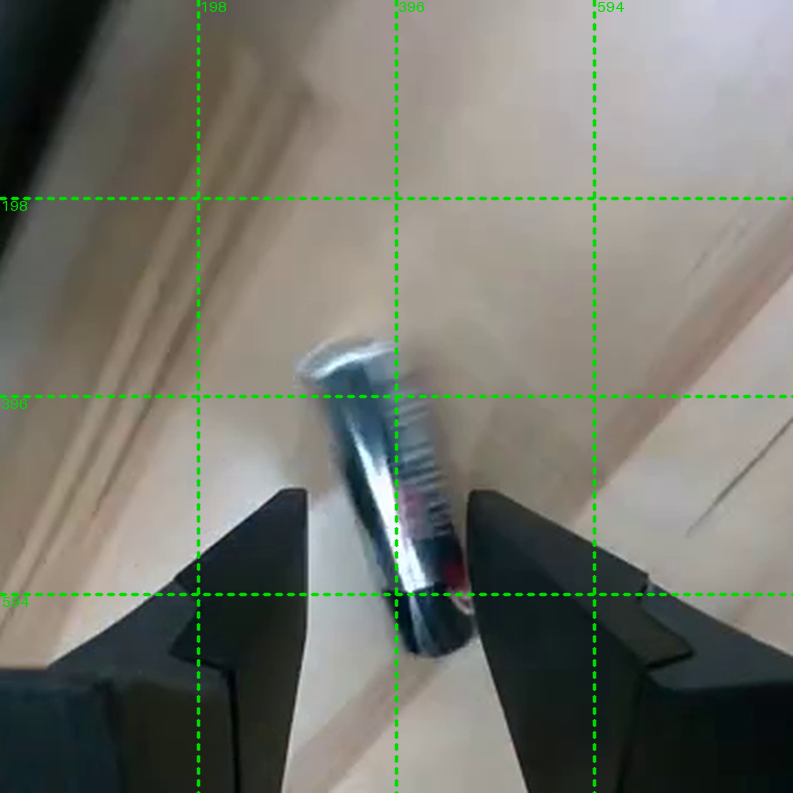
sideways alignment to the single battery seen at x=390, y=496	Left by 2 mm.
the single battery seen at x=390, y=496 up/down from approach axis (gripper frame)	Up by 8 mm.
